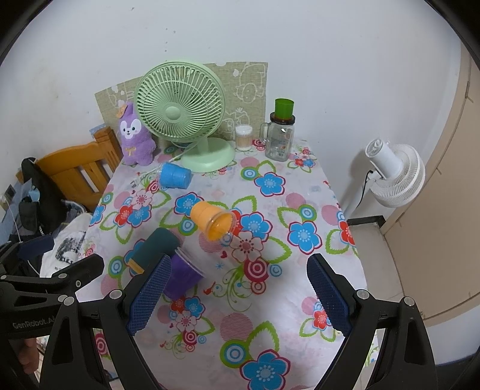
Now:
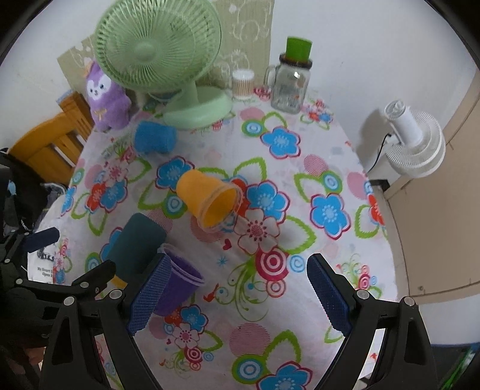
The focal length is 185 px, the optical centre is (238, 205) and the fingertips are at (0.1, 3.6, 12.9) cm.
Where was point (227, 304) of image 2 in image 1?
[220, 297]
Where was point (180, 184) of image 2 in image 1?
[192, 211]
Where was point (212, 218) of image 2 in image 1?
[214, 234]
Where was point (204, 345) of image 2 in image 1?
[199, 329]
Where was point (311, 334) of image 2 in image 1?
[287, 326]
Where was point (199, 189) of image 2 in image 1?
[205, 213]
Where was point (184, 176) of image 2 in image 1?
[196, 205]
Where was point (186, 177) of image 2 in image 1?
[197, 206]
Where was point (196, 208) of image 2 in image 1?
[203, 226]
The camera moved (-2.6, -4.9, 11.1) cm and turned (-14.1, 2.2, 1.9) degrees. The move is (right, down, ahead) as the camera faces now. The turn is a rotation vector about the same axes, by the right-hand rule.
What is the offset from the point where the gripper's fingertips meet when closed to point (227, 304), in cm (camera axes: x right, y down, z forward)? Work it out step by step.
Same point in image 1: (220, 297)
Lens distortion: large, but it mostly cancels out here
With the camera's turn undone = (220, 297) rotated by (14.1, -2.2, -1.9) degrees = (217, 246)
Disparity in y = 246 - 304 = -58 px
Pixels from centre = 246 - 205 = 41 px
Depth = (focal length * move down - pixels from centre * move ahead) / disparity = (185 * (-4.9) - 41 * 11.1) / (-58) = (-906.5 - 455.1) / (-58) = -1361.6 / (-58) = 23.5 cm
Right of the camera: about -1.6 cm
Down from the camera: about 14.2 cm
From the fingertips = (right, down, depth) - fingertips = (-1.6, 14.2, 23.5) - (0.1, 3.6, 12.9) = (-1.7, 10.6, 10.6) cm
Would the fingertips close on that exact spot? no
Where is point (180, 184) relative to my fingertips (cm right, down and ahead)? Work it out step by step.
Same point in image 1: (192, 211)
Lens distortion: too large to triangulate
Depth: about 26.5 cm
Right of the camera: about -8.7 cm
Down from the camera: about -3.2 cm
From the fingertips = (right, down, depth) - fingertips = (-8.7, -3.2, 26.5) - (0.1, 3.6, 12.9) = (-8.8, -6.8, 13.6) cm
Would the fingertips close on that exact spot? no
